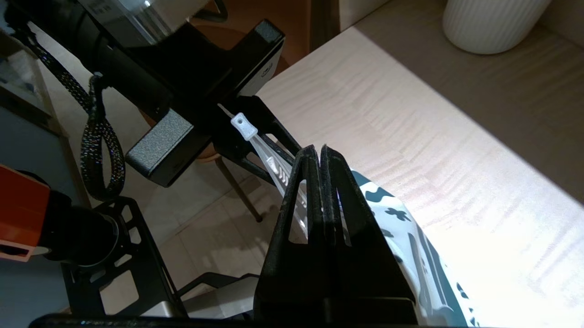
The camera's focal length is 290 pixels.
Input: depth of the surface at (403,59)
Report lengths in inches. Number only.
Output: 13.8
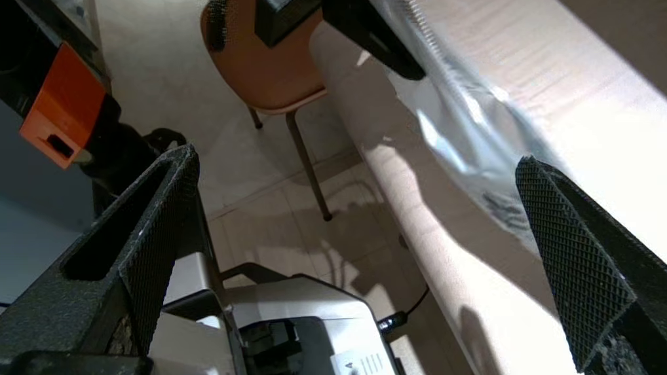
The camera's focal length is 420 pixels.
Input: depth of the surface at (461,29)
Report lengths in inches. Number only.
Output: 15.1
